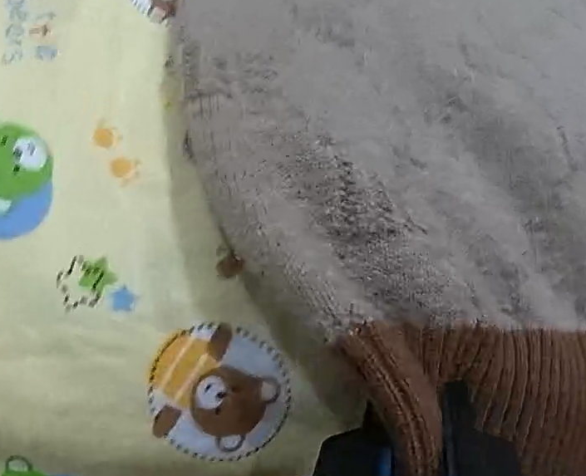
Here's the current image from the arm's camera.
depth reading for point (562, 344) ... 0.128 meters
distance between point (562, 344) and point (373, 474) ... 0.079 meters
camera range gap point (436, 85) over point (373, 474) ... 0.078 meters
3D dist point (55, 434) to point (421, 429) ... 0.074 meters
depth at point (55, 434) ... 0.090 meters
